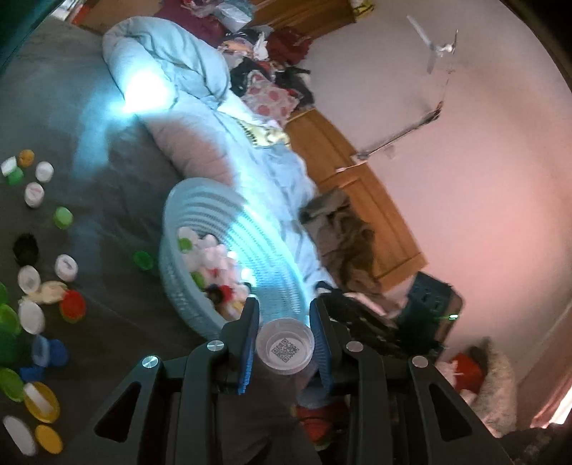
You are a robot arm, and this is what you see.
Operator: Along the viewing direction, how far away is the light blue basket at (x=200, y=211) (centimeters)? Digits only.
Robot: 42.9
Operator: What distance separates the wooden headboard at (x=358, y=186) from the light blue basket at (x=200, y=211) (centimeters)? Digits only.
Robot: 115.3
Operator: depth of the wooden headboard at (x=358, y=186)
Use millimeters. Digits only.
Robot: 1323
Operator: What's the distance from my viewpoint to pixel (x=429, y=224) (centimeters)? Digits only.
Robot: 122.4
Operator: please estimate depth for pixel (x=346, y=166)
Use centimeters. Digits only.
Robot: 135.8
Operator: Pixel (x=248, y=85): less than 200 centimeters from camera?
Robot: yes
